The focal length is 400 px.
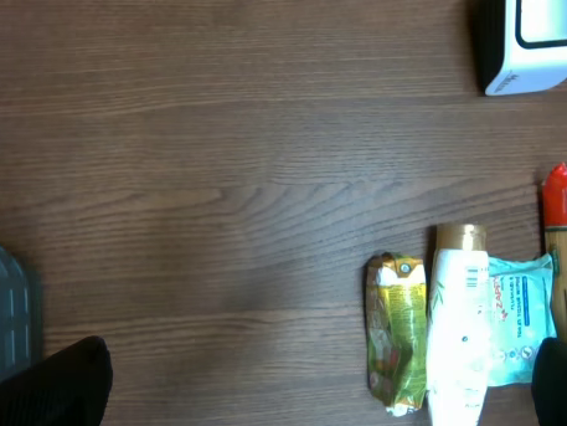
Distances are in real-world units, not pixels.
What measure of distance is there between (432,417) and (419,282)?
13.0cm

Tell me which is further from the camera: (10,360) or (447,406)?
(447,406)

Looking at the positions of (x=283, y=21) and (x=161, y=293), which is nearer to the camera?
(x=161, y=293)

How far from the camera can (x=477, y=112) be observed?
428 mm

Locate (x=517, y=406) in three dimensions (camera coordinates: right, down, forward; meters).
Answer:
(0.245, 0.203, 0.397)

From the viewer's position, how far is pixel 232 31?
429 mm

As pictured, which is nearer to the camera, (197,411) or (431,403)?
(431,403)

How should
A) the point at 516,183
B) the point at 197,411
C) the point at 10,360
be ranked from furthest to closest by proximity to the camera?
1. the point at 516,183
2. the point at 197,411
3. the point at 10,360

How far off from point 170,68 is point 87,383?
1.277ft

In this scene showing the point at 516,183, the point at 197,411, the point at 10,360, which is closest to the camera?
the point at 10,360

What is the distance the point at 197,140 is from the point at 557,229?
1.250ft

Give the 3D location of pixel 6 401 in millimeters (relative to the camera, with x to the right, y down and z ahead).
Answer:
(-45, 31, 69)

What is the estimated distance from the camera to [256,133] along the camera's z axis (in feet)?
1.38

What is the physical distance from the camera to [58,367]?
0.08m

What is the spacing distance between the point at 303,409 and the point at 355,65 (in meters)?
0.36

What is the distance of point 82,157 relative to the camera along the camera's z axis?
0.41 meters

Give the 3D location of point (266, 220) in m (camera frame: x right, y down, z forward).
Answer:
(-0.017, 0.008, 0.410)

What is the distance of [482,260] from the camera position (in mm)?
366

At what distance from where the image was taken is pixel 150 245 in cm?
40.5

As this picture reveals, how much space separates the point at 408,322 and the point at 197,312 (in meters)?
0.20

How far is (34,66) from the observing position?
16.56 inches

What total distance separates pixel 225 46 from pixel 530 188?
362 mm

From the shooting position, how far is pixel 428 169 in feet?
1.38
